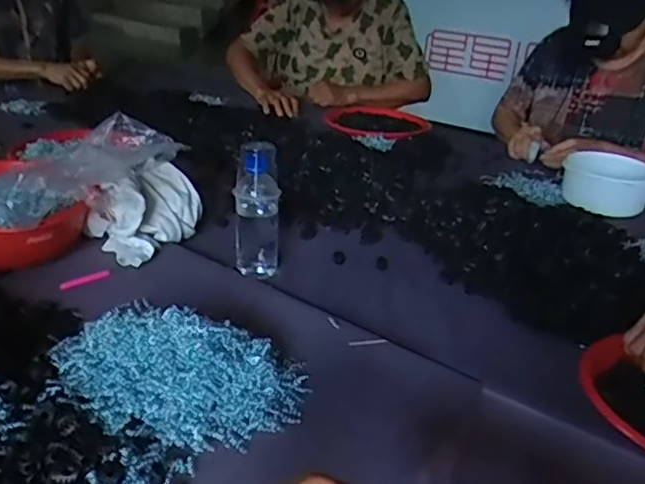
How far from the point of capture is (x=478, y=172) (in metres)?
1.303

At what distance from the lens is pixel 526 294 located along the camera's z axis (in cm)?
83.2

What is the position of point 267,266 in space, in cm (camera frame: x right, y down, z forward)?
(-8.1, 3.6, 88.0)

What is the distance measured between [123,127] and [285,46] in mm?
1150

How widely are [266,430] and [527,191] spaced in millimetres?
791

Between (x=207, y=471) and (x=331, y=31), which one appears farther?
(x=331, y=31)

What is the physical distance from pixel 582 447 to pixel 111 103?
1264 mm

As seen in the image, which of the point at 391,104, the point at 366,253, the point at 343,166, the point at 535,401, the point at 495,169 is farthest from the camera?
the point at 391,104

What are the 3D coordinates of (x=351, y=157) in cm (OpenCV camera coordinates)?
(5.6, -16.4, 116.8)

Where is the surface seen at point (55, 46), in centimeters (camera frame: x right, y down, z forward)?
(-83.4, -61.0, 186.2)

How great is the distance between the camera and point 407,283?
0.884 m

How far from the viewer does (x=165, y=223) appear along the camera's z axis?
2.915 feet

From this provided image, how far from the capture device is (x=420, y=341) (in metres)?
0.735

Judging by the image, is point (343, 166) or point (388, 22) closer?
point (343, 166)

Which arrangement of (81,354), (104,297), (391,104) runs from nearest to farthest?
(81,354) < (104,297) < (391,104)

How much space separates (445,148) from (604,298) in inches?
24.08

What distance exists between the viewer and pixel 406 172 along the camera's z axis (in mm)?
1362

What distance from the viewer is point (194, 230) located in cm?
92.9

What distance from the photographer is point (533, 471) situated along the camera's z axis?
0.645 meters

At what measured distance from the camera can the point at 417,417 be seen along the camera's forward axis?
0.677 m

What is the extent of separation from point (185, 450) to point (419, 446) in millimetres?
269

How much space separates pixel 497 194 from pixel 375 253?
26.1cm
